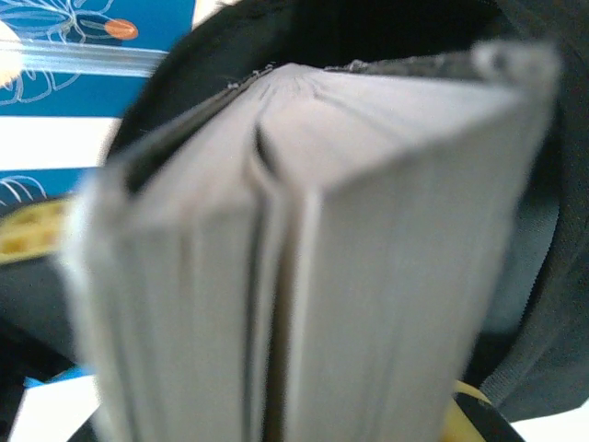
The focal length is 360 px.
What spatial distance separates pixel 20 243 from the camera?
125mm

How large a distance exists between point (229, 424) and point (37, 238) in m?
0.11

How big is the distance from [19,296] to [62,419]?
0.66m

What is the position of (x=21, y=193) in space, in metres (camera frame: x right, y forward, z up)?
(-0.523, 0.692, 0.050)

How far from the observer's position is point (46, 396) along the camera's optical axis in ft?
2.01

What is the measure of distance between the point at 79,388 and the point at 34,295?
2.104 ft

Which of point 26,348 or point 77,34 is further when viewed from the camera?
point 77,34

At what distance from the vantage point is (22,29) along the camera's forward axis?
0.67m

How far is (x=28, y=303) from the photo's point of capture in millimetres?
124

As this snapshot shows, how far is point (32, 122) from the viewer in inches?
28.26

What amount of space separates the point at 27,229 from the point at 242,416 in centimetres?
11.9

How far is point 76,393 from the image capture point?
626 mm

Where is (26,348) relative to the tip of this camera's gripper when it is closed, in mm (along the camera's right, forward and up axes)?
(-105, 45, -16)

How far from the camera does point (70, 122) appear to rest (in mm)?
744

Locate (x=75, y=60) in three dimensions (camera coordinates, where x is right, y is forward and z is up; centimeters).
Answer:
(-45.3, 74.9, 33.4)

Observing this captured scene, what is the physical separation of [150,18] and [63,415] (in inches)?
29.20

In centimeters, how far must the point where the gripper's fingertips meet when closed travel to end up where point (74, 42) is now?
87.3

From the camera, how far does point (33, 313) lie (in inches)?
5.03

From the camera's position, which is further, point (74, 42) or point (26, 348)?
point (74, 42)

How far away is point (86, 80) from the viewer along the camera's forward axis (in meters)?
0.77

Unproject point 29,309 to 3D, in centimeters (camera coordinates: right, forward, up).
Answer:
(-9.3, 12.7, -3.2)

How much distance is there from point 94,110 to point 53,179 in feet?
0.55
